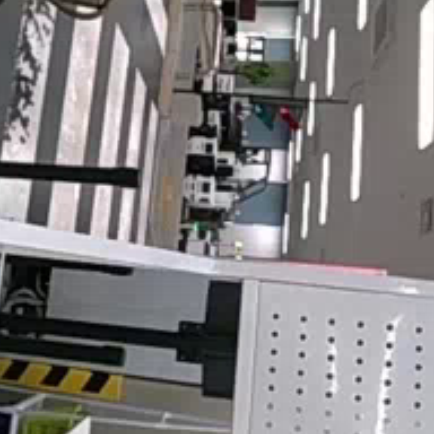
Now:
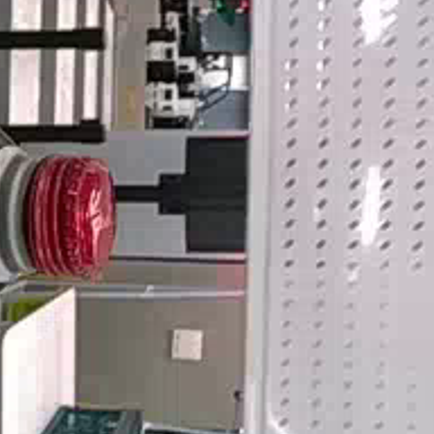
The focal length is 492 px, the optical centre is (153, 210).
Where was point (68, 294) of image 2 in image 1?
[83, 425]
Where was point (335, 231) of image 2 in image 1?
out of view
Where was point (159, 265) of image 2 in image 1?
[177, 389]
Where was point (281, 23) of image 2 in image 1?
[263, 332]
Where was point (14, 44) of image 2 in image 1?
[57, 176]
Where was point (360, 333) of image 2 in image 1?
out of view
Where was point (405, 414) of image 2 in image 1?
out of view
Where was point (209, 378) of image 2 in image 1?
out of view
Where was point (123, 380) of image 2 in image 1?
out of view
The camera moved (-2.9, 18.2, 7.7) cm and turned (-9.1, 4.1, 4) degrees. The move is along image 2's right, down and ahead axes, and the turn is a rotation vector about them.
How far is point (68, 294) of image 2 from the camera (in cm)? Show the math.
Match in image 1: (83, 425)
Lens distortion: small
With the camera's turn undone = (83, 425) rotated by (9.1, -4.1, -4) degrees = (63, 344)
Parallax in y = 344 − 294 = 50 px
Pixels from centre = 344 − 210 = 134 px
Depth = (focal length × move down − pixels from centre × move ahead) ÷ parallax = (492 × 18.2 − 134 × 7.7) ÷ 50 = (8954.4 − 1031.8) ÷ 50 = 7922.6 ÷ 50 = 158.5 cm
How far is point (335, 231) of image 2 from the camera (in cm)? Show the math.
Match in image 1: out of view, so can't triangulate
Depth by eye ≈ 38.8 cm
